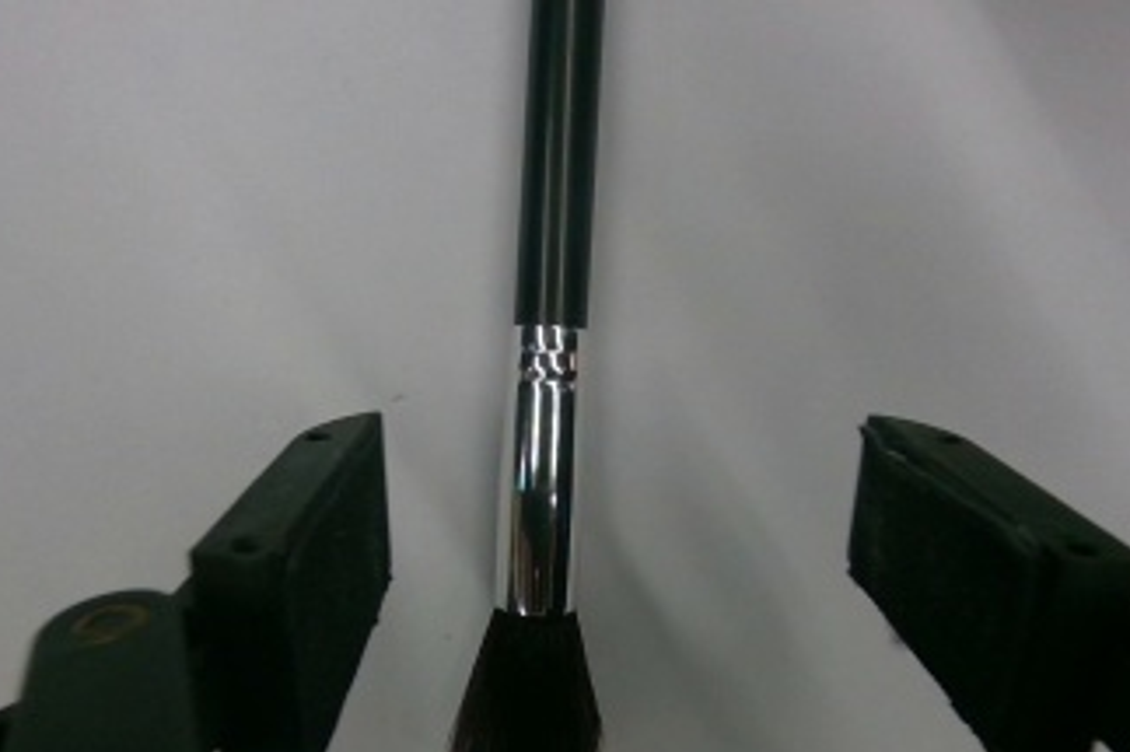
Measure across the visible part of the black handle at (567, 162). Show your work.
Actual size: about 1.1 cm
Edges: (526, 160), (593, 164)
Size in pixels = sqrt((593 - 526)^2 + (164 - 160)^2) = 67 px
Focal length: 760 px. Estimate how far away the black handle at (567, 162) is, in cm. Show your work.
Distance from the camera = focal length * actual size / size in pixels = 760 * 1.1 / 67 = 12.5 cm
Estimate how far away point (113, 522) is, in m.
0.130
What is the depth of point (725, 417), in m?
0.132
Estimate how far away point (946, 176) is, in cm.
13.0
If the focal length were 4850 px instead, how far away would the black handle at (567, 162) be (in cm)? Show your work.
Distance from the camera = focal length * actual size / size in pixels = 4850 * 1.1 / 67 = 79.6 cm
